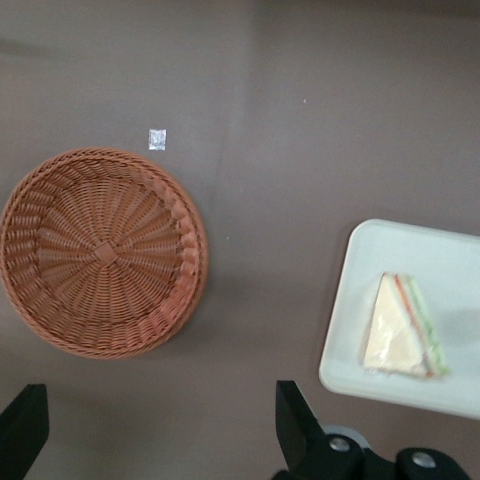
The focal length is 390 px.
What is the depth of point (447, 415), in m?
0.59
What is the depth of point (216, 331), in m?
0.59
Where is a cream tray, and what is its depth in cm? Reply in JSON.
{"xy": [445, 260], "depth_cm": 56.2}
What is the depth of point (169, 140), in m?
0.56
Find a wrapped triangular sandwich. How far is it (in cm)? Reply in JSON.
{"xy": [404, 328], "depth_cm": 57.5}
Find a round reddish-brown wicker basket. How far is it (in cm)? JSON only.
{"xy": [103, 253], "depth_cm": 57.4}
